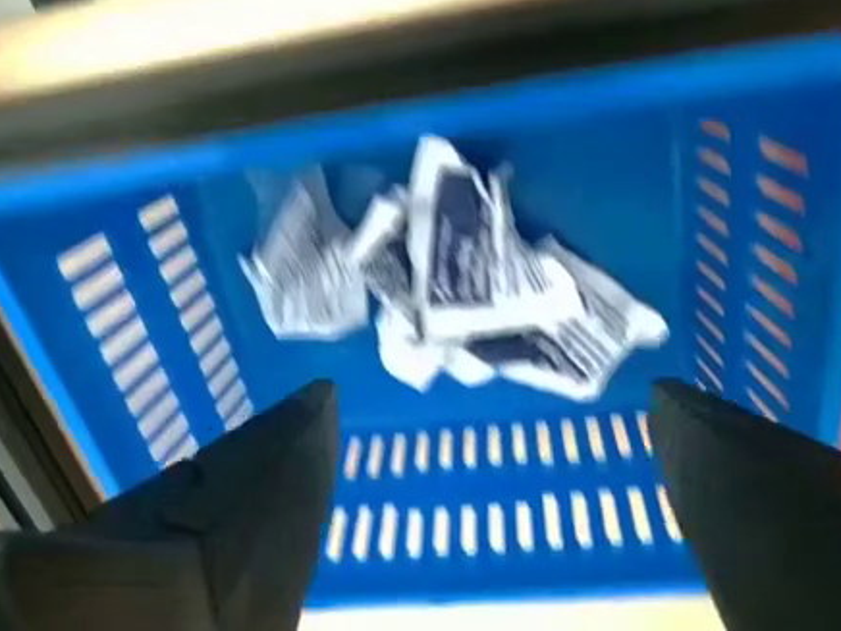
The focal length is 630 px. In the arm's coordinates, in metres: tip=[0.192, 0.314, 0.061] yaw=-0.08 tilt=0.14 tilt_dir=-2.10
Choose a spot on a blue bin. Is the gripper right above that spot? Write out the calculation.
Blue bin: pixel (448, 323)
Spot straight below the gripper: (487, 271)
Offset right in the image ~ -0.009 m
Offset up in the image ~ -0.012 m
Image right, in the arm's axes = (cos(yaw), sin(yaw)) = (cos(-0.08), sin(-0.08)) = (0.997, -0.080)
Image up, in the arm's axes = (-sin(yaw), cos(yaw)) = (0.080, 0.997)
Move = offset right * image right + offset up * image up = -0.009 * (0.997, -0.080) + (-0.012) * (0.080, 0.997) = (-0.010, -0.011) m
Goal = tip + move = (0.192, 0.314) + (-0.010, -0.011) = (0.182, 0.303) m
Length of the move = sqrt((-0.010)**2 + (-0.011)**2) = 0.015 m
Lined up (within 0.02 m)? 0.015 < 0.02, so yes
